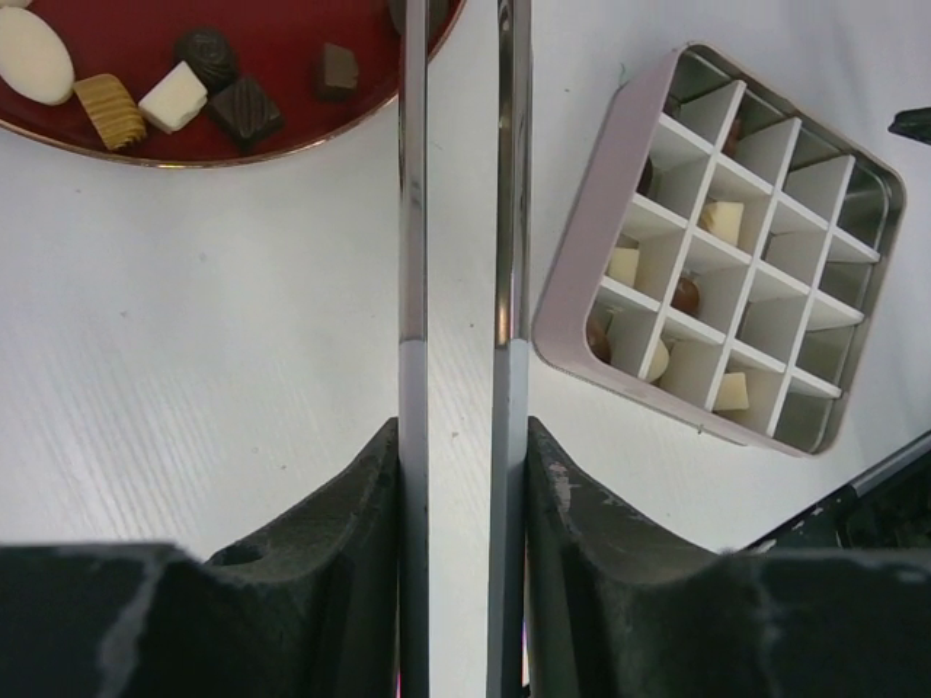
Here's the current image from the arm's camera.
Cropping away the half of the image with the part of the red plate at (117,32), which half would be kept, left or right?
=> right
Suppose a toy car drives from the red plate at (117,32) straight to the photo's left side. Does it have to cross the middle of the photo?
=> no
